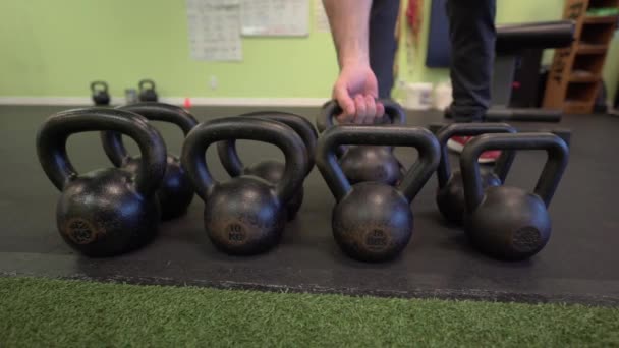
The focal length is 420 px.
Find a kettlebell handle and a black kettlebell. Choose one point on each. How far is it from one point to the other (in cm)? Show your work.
Kettlebell handle: at (98, 123), depth ≈ 59.6 cm
Black kettlebell: at (106, 190), depth ≈ 61.4 cm
Difference across the image ≈ 9.6 cm
Depth difference = 61.4 - 59.6 = 1.8 cm
Distance = √(difference across the image² + depth difference²) = √(9.6² + 1.8²) = 9.8 cm
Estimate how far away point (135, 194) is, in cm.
63.6
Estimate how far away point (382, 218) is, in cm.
59.2
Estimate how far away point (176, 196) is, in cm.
75.7
